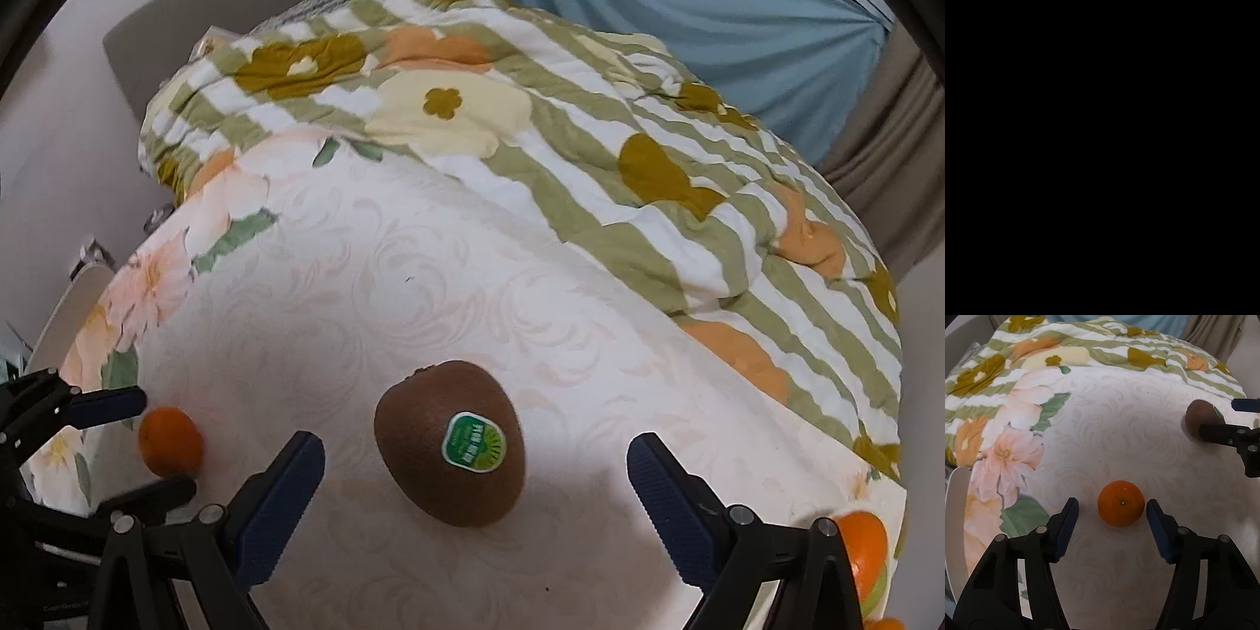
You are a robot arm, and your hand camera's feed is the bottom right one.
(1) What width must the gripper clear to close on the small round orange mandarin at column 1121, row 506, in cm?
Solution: 3.6 centimeters
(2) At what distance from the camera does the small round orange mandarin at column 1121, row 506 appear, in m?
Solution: 0.101 meters
